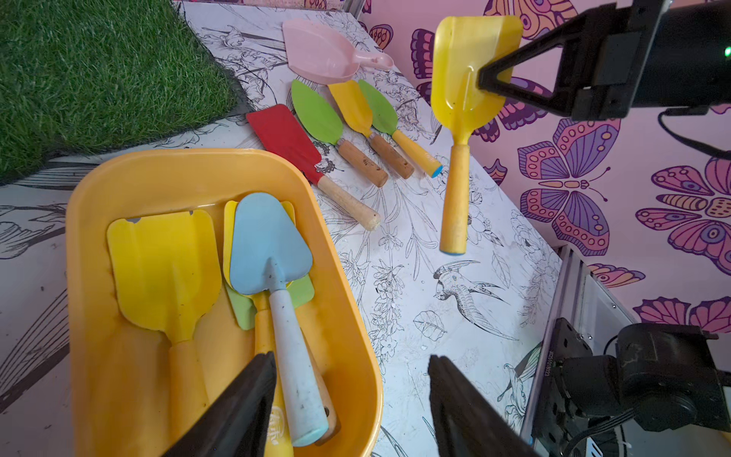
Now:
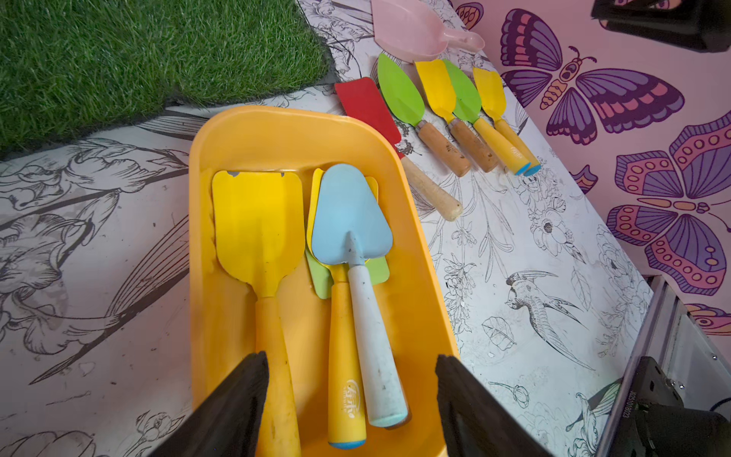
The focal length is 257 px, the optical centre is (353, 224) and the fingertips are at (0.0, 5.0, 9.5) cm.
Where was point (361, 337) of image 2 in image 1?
[281, 361]
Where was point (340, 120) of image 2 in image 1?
[244, 153]
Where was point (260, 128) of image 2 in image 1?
[156, 172]
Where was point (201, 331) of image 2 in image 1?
[98, 394]
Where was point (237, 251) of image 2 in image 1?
[146, 299]
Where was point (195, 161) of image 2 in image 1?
[74, 217]
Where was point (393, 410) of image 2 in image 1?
[311, 427]
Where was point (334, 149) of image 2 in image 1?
[244, 180]
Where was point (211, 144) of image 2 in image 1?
[98, 195]
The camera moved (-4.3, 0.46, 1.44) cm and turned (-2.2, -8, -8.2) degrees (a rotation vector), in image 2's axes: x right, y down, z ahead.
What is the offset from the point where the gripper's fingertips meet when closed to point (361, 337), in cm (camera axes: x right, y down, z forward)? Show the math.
Match in image 1: (281, 361)
Lens distortion: small
Corrected for the turn = (281, 361) rotated by (2.2, 8, 8.2) degrees = (302, 336)
Shift in x = 302 − 361 = -59 px
Pixels from centre = 302 − 353 = -51 px
Depth = (focal length × move right − pixels from centre × move ahead) / shift = (257 × (-4.3) − (-51) × 1.44) / (-59) = (-1105.1 − (-73.44)) / (-59) = -1031.66 / (-59) = 17.5 cm
Right of the camera ≈ 0.5 cm
Down from the camera ≈ 7.3 cm
From the fingertips = (right, down, depth) − fingertips = (0.5, 7.3, 17.5) − (0.0, 5.0, 9.5) = (0.5, 2.3, 8.0) cm
Between the fingers? no
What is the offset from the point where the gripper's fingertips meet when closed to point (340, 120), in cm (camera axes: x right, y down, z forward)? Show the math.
Match in image 1: (244, 153)
Lens distortion: small
Corrected for the turn = (244, 153) rotated by (2.2, 8, 8.2) degrees = (294, 134)
Shift in x = 294 − 340 = -46 px
Pixels from centre = 294 − 353 = -59 px
Depth = (focal length × move right − pixels from centre × move ahead) / shift = (257 × (-4.3) − (-59) × 1.44) / (-46) = (-1105.1 − (-84.96)) / (-46) = -1020.14 / (-46) = 22.2 cm
Right of the camera ≈ -1.1 cm
Down from the camera ≈ -8.4 cm
From the fingertips = (right, down, depth) − fingertips = (-1.1, -8.4, 22.2) − (0.0, 5.0, 9.5) = (-1.1, -13.4, 12.7) cm
Between the fingers? no
